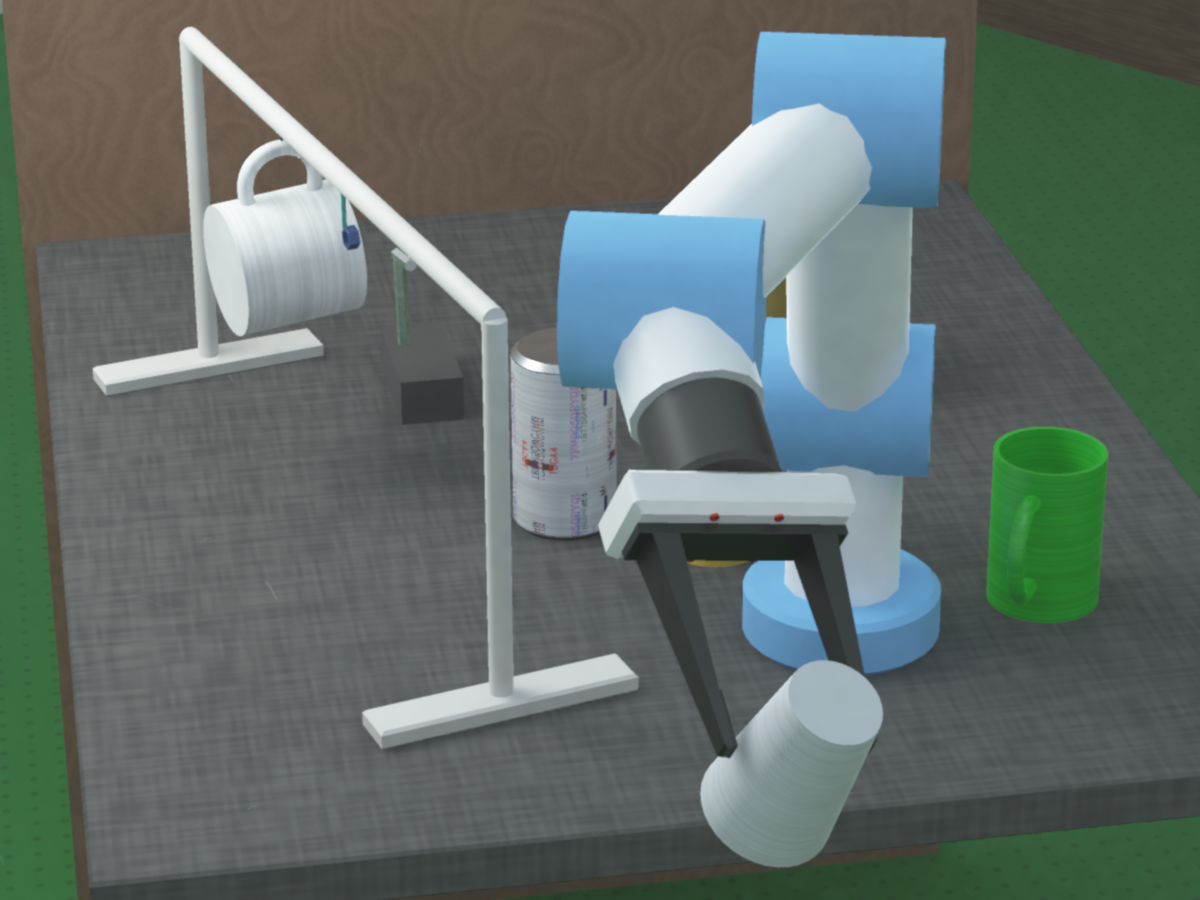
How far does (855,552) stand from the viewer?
1983mm

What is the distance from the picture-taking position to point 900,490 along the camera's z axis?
198.8 cm

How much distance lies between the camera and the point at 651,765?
6.251 feet

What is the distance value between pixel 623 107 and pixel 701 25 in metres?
0.088

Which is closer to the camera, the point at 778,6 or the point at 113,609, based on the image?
the point at 113,609

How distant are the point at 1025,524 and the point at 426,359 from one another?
0.507 metres

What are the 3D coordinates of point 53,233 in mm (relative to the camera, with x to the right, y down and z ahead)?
(-419, -166, 2604)

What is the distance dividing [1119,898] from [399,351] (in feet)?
3.120

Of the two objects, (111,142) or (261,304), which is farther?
(111,142)

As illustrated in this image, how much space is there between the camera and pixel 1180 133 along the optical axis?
15.185 feet

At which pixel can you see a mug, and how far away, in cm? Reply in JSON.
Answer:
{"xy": [1046, 524], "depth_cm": 202.4}

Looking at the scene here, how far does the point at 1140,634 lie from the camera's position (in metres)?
2.040

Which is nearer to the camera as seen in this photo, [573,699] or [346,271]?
[573,699]

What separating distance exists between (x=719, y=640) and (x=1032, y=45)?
10.041 ft

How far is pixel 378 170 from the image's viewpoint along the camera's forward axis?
2630 mm

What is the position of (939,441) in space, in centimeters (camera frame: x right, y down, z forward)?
(22.8, -0.6, 228.2)

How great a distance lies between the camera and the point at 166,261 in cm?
257.1

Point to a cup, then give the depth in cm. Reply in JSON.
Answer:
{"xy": [793, 766], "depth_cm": 153.0}

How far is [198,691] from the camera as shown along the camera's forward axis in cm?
198.2
